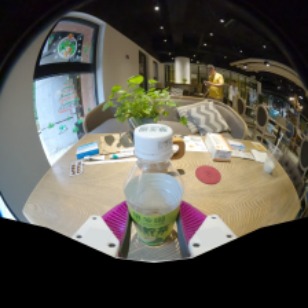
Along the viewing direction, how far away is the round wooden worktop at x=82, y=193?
Approximately 288 millimeters.
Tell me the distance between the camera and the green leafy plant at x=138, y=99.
The camera is 455 millimeters from the green leafy plant at x=138, y=99.
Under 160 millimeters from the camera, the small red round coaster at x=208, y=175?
No
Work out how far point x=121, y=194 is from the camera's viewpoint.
It's 296 millimeters away.
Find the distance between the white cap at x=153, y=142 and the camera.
The depth is 76 millimeters.
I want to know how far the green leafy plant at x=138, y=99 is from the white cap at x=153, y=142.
Close to 439 millimeters.
